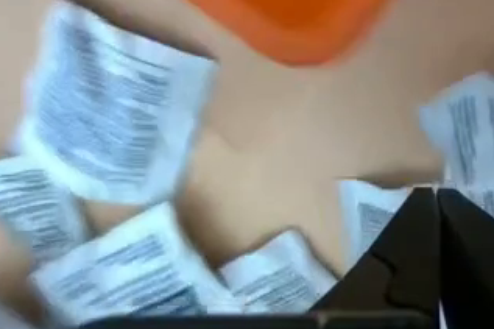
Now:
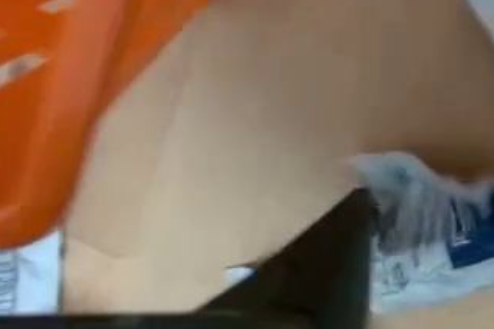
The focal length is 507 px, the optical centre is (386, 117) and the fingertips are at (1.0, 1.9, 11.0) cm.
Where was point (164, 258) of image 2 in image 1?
[280, 158]
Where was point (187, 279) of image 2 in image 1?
[294, 187]
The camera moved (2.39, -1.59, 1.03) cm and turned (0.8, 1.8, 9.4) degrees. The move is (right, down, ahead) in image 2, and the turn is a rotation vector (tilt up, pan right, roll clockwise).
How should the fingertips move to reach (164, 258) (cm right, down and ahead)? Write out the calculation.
Same point in image 1: (280, 158)
Lens distortion: small
Without the rotation = (280, 158) rotated by (-0.8, -1.8, -9.4) degrees = (272, 184)
Disparity in x = 272 - 164 = 108 px
Pixels from centre = 272 - 386 = -114 px
Depth = (focal length · move right - pixels from centre · move ahead) / disparity = (507 · 2.39 - (-114) · 1.03) / 108 = (1211.73 - (-117.42)) / 108 = 1329.15 / 108 = 12.3 cm
Right of the camera = (x - centre x) · depth / focal length = (164 - 386) · 12.3 / 507 = -5.4 cm
Down from the camera = (y - centre y) · depth / focal length = (258 - 117) · 12.3 / 507 = 3.4 cm
Offset = (right, down, depth) - fingertips = (-5.4, 3.4, 12.3) - (1.0, 1.9, 11.0) = (-6.4, 1.5, 1.3) cm
If I closed now, would that point be between the fingertips? no
